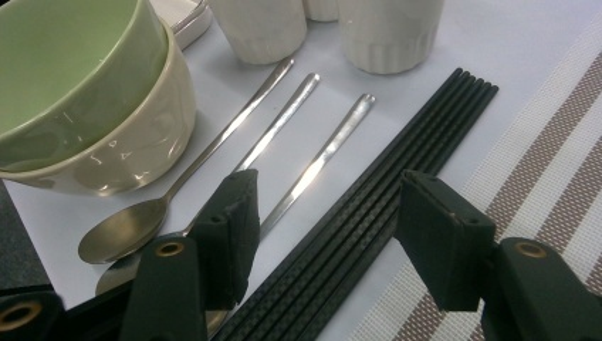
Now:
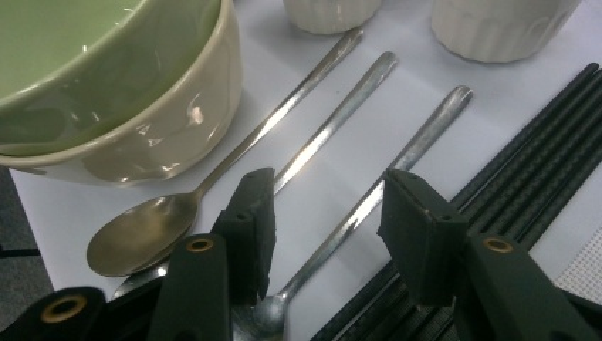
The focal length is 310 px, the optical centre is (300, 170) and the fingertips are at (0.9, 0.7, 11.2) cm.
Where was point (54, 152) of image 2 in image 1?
[47, 166]
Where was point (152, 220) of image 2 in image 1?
[130, 221]
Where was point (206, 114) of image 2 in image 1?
[166, 132]
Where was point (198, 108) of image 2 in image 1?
[158, 127]
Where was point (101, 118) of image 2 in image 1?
[83, 139]
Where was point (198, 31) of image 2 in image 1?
[151, 71]
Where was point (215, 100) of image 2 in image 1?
[172, 121]
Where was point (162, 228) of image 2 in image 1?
[138, 225]
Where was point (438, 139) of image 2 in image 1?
[350, 136]
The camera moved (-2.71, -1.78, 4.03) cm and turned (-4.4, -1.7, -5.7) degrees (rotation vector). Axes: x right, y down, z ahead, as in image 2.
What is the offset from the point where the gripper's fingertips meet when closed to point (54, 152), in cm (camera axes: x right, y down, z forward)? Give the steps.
In image 1: (47, 166)
Lens distortion: small
With the camera's turn undone = (47, 166) rotated by (4.4, 1.7, 5.7) degrees = (63, 118)
Shift in y = 118 − 152 = -34 px
Pixels from centre = 118 − 170 = -52 px
Depth = (focal length × move down − pixels from centre × move ahead) ÷ shift = (310 × (-1.78) − (-52) × 4.03) ÷ (-34) = (-551.8 − (-209.56)) ÷ (-34) = -342.24 ÷ (-34) = 10.1 cm
Right of the camera = (x − centre x) × depth ÷ focal length = (54 − 300) × 10.1 ÷ 310 = -8.0 cm
Down from the camera = (y − centre y) × depth ÷ focal length = (152 − 170) × 10.1 ÷ 310 = -0.6 cm
Offset = (right, down, depth) − fingertips = (-8.0, -0.6, 10.1) − (0.9, 0.7, 11.2) = (-8.9, -1.3, -1.1) cm
Between the fingers? no
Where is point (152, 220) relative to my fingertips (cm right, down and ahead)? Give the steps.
In image 1: (130, 221)
Lens distortion: small
With the camera's turn undone = (130, 221) rotated by (4.4, 1.7, 5.7) degrees = (140, 180)
Shift in y = 180 − 220 = -40 px
Pixels from centre = 180 − 170 = 10 px
Depth = (focal length × move down − pixels from centre × move ahead) ÷ shift = (310 × (-1.78) − 10 × 4.03) ÷ (-40) = (-551.8 − 40.3) ÷ (-40) = -592.1 ÷ (-40) = 14.8 cm
Right of the camera = (x − centre x) × depth ÷ focal length = (152 − 300) × 14.8 ÷ 310 = -7.1 cm
Down from the camera = (y − centre y) × depth ÷ focal length = (220 − 170) × 14.8 ÷ 310 = 2.4 cm
Offset = (right, down, depth) − fingertips = (-7.1, 2.4, 14.8) − (0.9, 0.7, 11.2) = (-8.0, 1.7, 3.6) cm
Between the fingers? no
